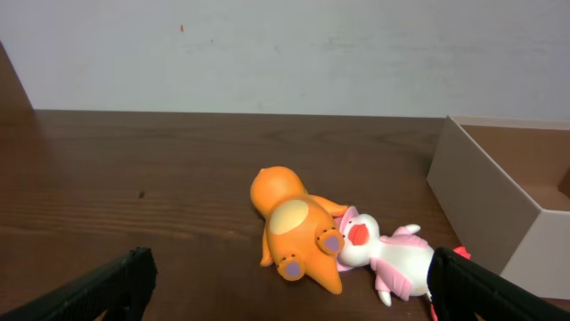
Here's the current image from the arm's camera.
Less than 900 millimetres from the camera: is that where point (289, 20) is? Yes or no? yes
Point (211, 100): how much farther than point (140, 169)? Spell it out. one hundred seventy-two millimetres
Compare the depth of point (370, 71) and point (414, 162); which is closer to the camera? point (414, 162)
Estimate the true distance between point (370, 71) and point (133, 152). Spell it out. four hundred fifty-five millimetres
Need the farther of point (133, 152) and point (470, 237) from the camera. point (133, 152)
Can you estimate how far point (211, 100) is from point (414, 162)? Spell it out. four hundred nine millimetres
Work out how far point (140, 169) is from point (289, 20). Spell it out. three hundred fifty-nine millimetres
